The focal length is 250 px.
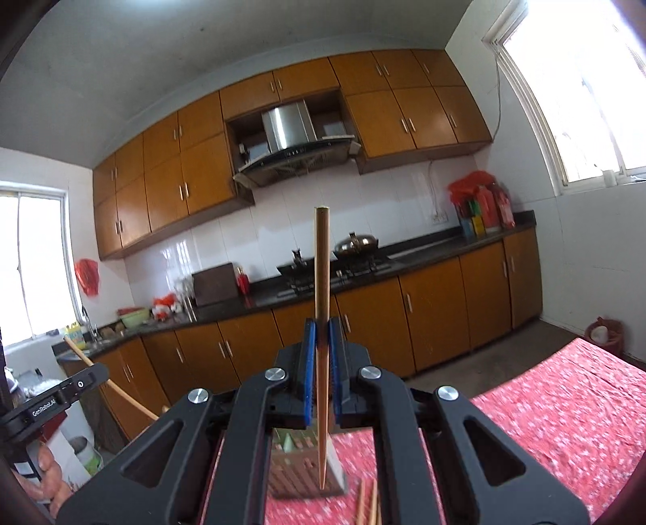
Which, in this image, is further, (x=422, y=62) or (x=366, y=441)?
(x=422, y=62)

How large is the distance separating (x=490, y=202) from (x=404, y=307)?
3.380ft

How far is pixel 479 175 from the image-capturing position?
167.3 cm

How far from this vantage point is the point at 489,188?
1521mm

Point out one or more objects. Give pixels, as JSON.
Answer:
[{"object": "tablecloth", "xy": [565, 404]}]

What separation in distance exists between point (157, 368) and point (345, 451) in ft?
5.906

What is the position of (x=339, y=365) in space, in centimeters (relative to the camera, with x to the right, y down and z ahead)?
(0.6, 3.6, 8.3)

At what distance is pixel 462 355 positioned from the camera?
1455 mm

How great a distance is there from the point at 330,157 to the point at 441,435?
183.2cm

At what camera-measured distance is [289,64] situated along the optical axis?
1.488 m

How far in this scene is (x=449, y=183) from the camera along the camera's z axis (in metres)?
1.866

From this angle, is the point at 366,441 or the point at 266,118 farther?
the point at 266,118

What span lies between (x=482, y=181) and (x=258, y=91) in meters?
1.864

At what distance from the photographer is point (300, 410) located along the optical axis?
0.066 m

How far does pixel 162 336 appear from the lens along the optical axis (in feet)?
4.788

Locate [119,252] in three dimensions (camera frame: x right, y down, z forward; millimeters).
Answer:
(-1848, -95, 1708)

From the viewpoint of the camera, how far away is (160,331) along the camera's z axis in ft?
4.783
